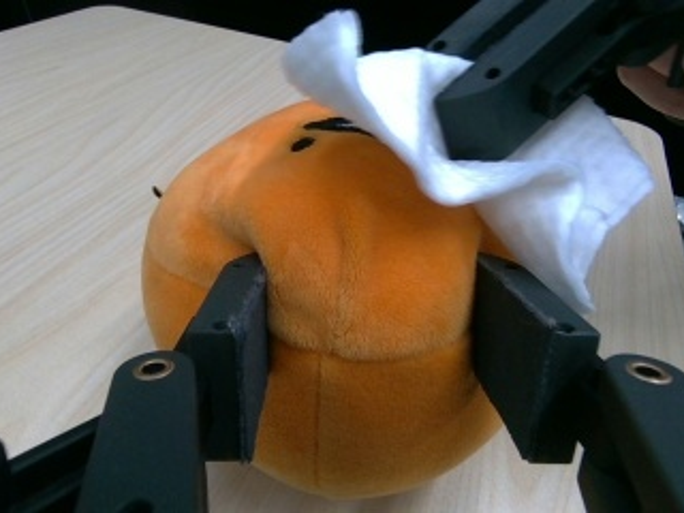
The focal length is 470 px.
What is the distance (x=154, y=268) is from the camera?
111mm

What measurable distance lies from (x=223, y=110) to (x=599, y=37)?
11.79 inches

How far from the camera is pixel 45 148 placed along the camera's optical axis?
0.959 ft

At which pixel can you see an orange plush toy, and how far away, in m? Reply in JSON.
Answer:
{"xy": [336, 266], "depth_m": 0.085}

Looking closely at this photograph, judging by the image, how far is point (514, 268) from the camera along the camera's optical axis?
91mm

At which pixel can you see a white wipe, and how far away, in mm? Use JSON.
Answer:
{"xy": [526, 182], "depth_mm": 97}

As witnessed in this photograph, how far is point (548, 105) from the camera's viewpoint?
0.10 metres

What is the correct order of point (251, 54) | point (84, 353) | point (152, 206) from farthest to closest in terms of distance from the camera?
point (251, 54) → point (152, 206) → point (84, 353)

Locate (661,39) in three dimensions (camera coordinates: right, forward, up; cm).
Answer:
(6.8, 10.0, 4.6)

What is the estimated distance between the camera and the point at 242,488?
5.93 inches

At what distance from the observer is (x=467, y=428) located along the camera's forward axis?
0.10 metres

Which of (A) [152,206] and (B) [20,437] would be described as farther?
(A) [152,206]

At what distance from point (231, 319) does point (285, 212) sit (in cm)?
2.8

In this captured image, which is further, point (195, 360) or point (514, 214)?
point (514, 214)

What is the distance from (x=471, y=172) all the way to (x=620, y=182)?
0.04 meters

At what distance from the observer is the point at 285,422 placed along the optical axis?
0.09m

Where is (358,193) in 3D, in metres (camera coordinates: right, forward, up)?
(0.003, 0.090, 0.012)

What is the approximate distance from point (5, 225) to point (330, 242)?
0.748ft

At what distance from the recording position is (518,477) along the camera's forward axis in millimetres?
162
